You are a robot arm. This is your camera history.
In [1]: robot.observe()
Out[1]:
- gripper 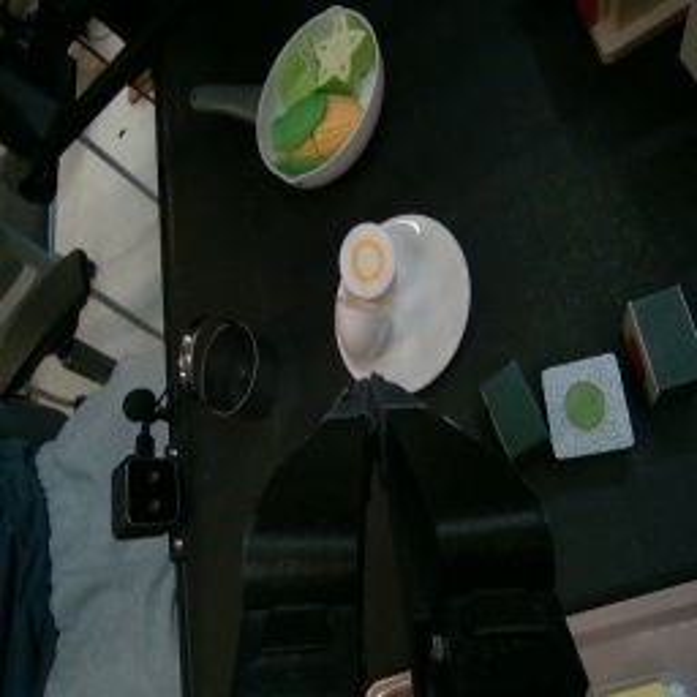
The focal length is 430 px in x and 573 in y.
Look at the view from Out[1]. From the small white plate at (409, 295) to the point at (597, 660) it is 19.3 centimeters.
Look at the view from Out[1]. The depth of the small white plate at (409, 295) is 30.8 centimeters.
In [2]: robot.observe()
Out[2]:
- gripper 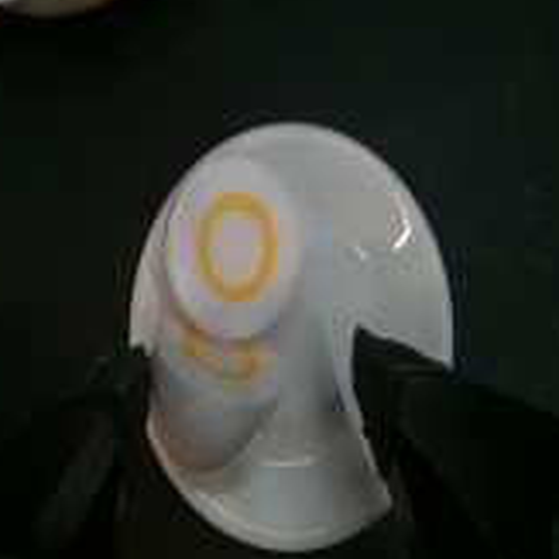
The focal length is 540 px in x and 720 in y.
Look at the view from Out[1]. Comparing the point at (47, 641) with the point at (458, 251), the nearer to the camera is the point at (458, 251).
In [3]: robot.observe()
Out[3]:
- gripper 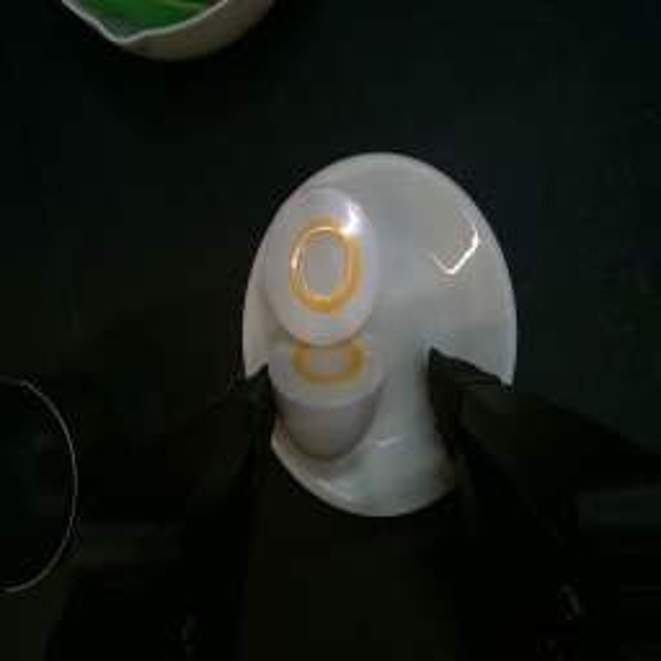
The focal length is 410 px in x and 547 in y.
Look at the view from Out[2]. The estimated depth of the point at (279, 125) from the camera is 18.9 centimeters.
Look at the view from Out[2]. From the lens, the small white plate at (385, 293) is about 18.2 centimeters away.
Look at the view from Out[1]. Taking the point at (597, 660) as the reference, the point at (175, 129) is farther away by 28.8 centimeters.
